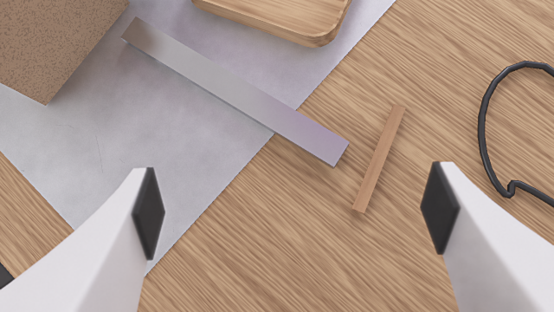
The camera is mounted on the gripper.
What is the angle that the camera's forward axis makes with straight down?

13°

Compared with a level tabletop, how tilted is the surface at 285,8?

0°

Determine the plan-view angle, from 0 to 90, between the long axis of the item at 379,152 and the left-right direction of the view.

66°

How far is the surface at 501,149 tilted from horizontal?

0°

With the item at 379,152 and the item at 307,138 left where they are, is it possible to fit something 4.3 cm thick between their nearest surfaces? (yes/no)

no

